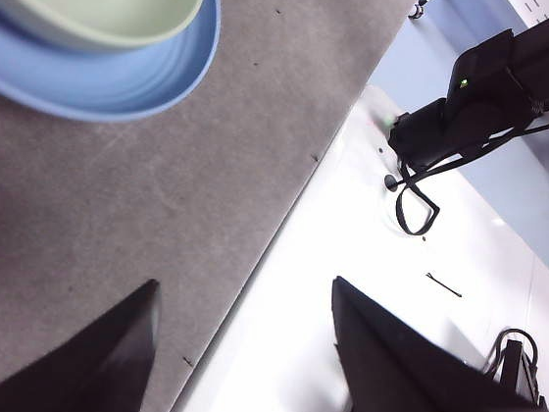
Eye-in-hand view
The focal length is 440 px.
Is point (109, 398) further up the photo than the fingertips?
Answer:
No.
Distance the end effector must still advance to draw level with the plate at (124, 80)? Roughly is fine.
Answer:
Around 0.23 metres to go.
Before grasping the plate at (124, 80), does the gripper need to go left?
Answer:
Yes.
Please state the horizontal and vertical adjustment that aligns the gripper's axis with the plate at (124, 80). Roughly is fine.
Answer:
You'd move 0.09 metres left and 0.03 metres up.
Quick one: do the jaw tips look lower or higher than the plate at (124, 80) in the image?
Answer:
The jaw tips are lower in the image.
